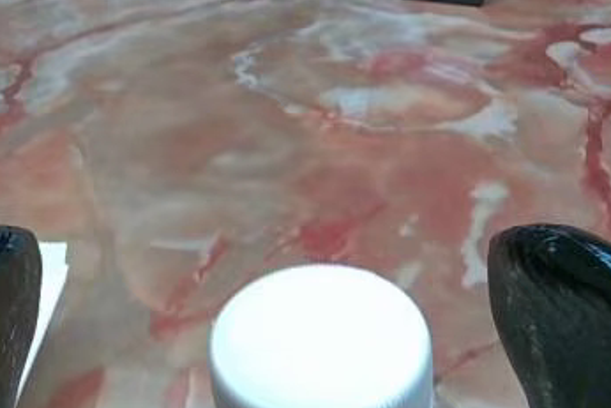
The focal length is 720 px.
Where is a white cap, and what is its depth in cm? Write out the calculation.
Position in the image: (322, 378)
Endpoints: (214, 389), (430, 377)
Apparent size = sqrt((430 - 214)^2 + (389 - 377)^2) = 216 px
Real size ≈ 2.6 cm
Distance = focal length * real size / apparent size = 720 * 2.6 / 216 = 8.7 cm
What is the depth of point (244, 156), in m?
0.398
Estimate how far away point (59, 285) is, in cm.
28.4
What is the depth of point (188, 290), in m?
0.312
